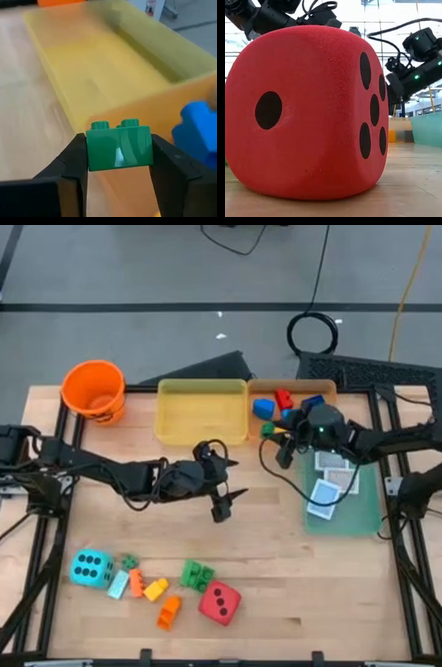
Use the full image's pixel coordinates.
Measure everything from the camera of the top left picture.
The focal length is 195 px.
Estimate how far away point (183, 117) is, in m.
0.197
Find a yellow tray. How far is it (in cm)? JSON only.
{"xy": [111, 60], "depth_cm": 34.0}
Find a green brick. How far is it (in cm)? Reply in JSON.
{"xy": [119, 146], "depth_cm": 9.7}
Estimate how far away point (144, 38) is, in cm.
33.5
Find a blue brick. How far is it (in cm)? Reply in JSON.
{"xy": [207, 134], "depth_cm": 16.4}
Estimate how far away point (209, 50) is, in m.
2.004
